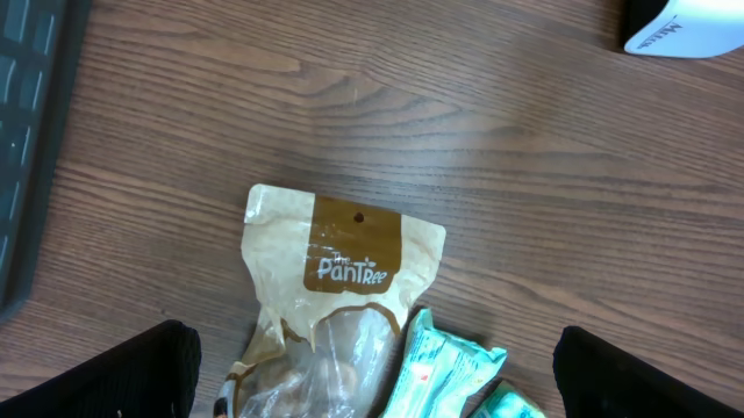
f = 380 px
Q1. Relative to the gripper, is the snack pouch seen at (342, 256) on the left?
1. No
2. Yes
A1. 2

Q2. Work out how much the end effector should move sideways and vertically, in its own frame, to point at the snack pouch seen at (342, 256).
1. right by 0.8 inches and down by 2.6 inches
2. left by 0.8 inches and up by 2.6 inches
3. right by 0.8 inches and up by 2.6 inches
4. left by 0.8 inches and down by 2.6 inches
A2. 4

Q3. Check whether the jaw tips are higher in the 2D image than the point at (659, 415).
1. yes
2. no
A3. 1

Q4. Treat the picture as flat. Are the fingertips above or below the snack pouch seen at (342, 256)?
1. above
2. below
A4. 2

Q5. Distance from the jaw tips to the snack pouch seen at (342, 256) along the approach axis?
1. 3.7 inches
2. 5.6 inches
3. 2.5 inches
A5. 2

